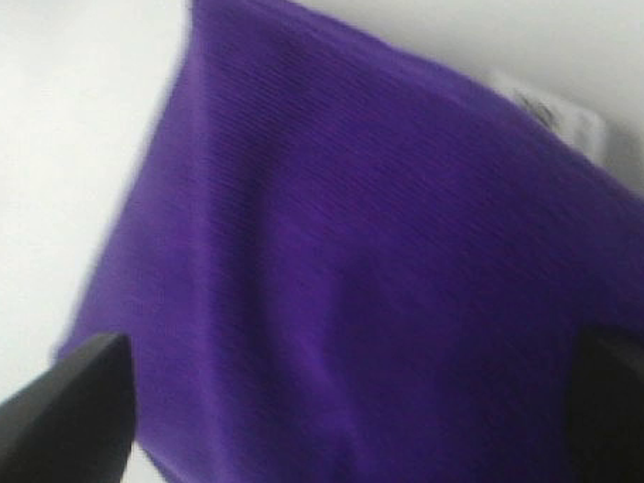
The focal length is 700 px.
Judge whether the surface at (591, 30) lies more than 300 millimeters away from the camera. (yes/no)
no
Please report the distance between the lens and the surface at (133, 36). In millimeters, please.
260
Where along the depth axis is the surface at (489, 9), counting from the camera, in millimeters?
206
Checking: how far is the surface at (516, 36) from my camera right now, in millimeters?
202
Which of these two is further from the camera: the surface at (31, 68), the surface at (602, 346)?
surface at (31, 68)
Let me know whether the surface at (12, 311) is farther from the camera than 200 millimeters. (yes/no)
yes
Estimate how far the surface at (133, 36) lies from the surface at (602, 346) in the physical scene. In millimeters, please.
211
